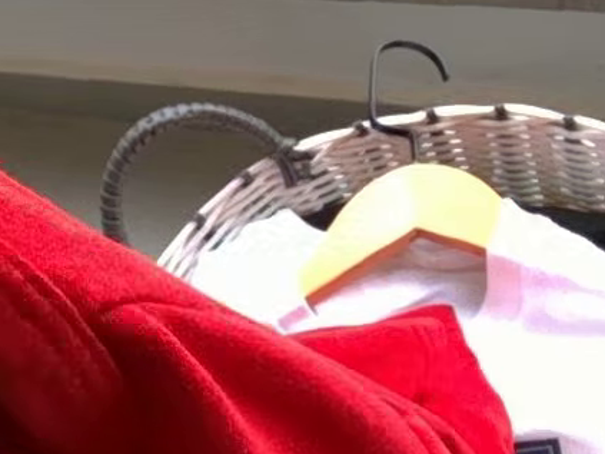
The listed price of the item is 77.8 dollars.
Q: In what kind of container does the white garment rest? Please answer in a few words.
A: A woven wicker basket
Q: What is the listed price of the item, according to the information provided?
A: The listed price of the item is 77.8 dollars.
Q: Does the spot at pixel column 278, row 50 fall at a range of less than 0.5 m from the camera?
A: no
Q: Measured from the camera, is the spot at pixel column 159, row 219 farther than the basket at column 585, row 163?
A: yes
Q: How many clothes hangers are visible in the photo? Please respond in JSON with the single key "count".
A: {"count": 1}
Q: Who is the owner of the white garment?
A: The owner of the white garment cannot be determined from the photo.
